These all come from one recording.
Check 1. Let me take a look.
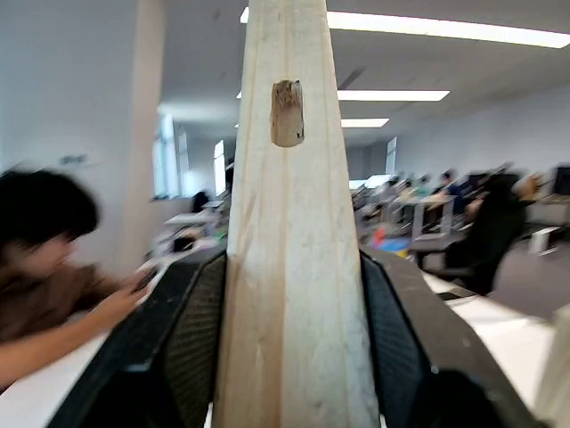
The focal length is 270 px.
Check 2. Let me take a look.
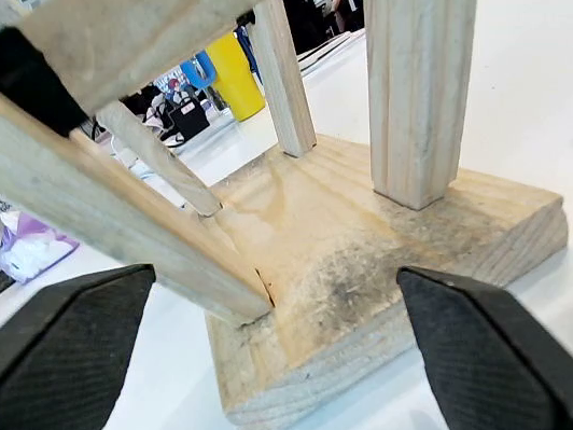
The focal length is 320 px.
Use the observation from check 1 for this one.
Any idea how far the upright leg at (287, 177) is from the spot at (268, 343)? ~5.3 cm.
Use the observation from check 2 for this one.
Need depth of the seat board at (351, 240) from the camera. ~15.6 cm.
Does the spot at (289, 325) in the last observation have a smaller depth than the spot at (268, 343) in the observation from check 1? No.
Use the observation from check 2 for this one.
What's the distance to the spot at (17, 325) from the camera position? ~5.4 cm.
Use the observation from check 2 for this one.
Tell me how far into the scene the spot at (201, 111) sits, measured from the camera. ~82.1 cm.
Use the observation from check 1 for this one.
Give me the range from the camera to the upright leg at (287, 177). ~9.2 cm.
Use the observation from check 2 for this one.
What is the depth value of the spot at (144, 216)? ~10.3 cm.
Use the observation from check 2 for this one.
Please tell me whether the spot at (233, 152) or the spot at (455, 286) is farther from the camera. The spot at (233, 152).
